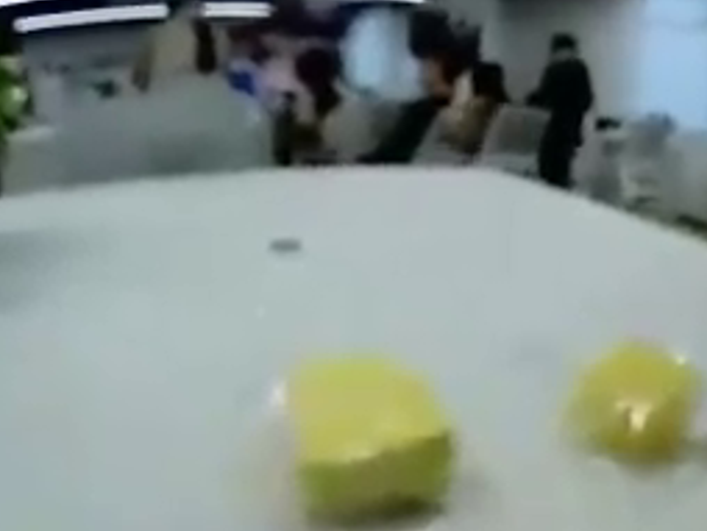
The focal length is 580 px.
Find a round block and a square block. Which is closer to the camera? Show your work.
Round block: at (633, 401), depth ~ 31.7 cm
Square block: at (368, 437), depth ~ 25.7 cm
Compare the depths: 25.7 < 31.7
Answer: square block
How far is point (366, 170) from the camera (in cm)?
121.2
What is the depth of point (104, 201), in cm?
85.6
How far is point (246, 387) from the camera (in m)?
0.366
